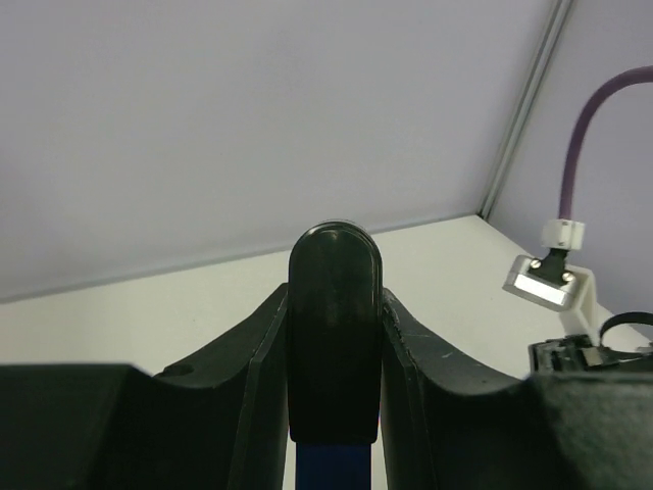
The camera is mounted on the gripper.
farther from camera: the spot at pixel 555,271 or the spot at pixel 173,412? -> The spot at pixel 555,271.
How far is the spot at pixel 127,167 to the spot at pixel 555,271 (mm)? A rough figure will do. -> 570 millimetres.
What's the distance to the spot at pixel 607,210 from the camera position (mm)? A rough figure will do. -> 757 millimetres.
For the spot at pixel 96,42 and the spot at pixel 255,365, how much farther from the camera is the first (mm)? A rough figure will do. -> 403 millimetres.
How far from the camera would you say the spot at pixel 127,167 is (mm)? A rough figure will do. -> 584 millimetres.
At what distance from the camera does the spot at pixel 84,226 appear (mm)? A rough figure will do. -> 605 millimetres.
Say how far the spot at pixel 173,412 is from the spot at pixel 84,226. (Unit: mm) A rough figure will do. -> 668 millimetres.
